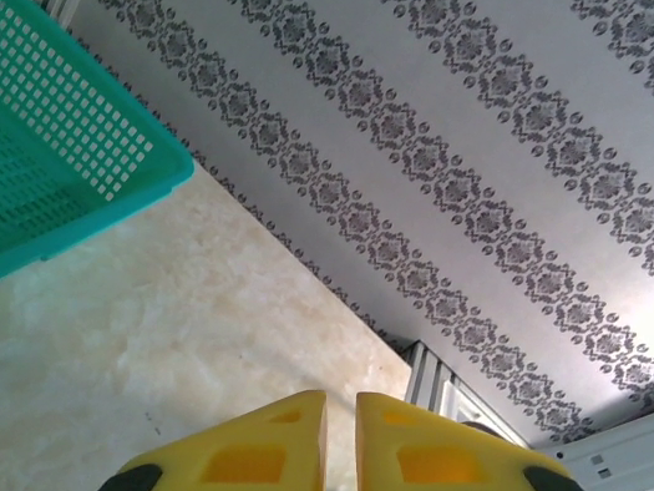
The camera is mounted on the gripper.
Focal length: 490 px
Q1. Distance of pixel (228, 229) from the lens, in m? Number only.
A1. 0.619

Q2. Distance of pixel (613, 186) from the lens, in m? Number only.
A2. 0.582

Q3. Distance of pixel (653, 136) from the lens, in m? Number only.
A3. 0.547

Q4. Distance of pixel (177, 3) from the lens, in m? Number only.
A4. 0.662

